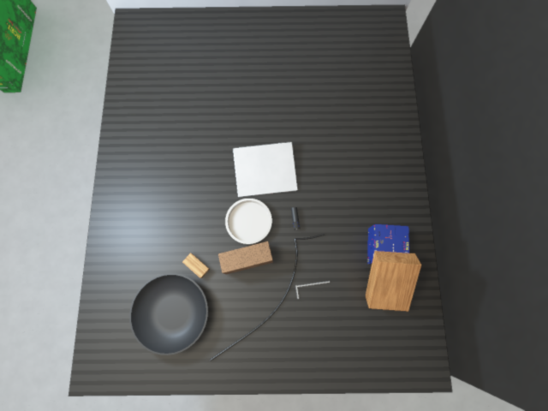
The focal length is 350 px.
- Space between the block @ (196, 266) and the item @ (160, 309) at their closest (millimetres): 18 mm
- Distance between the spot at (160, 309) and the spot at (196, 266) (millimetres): 118 mm
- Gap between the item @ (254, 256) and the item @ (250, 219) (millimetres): 9 mm
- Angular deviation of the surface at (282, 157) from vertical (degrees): 81°
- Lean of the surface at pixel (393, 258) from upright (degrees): 40°
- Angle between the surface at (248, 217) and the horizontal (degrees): 0°
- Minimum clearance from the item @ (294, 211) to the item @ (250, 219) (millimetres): 47 mm
